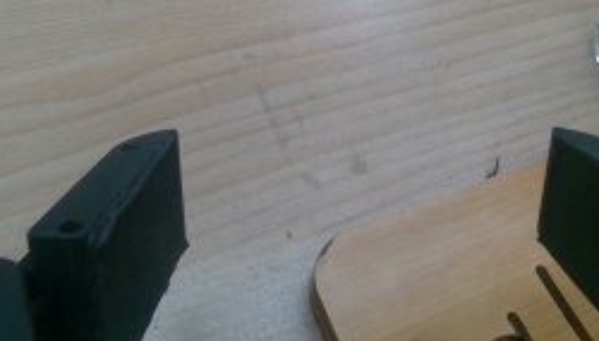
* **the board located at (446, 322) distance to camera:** 129 millimetres.
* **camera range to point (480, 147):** 175 millimetres.
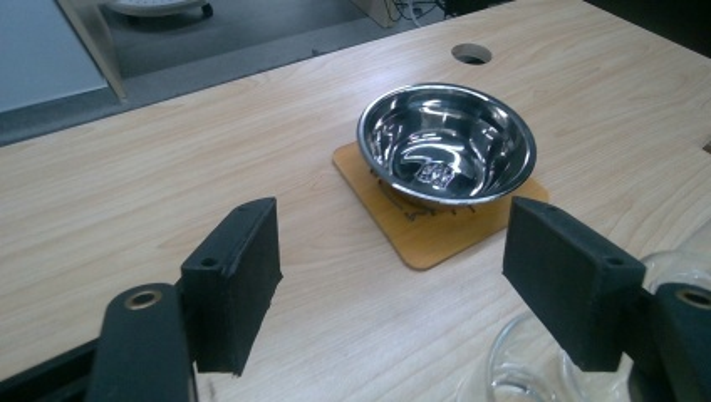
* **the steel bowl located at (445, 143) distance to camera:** 321 millimetres.
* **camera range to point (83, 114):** 1272 millimetres.
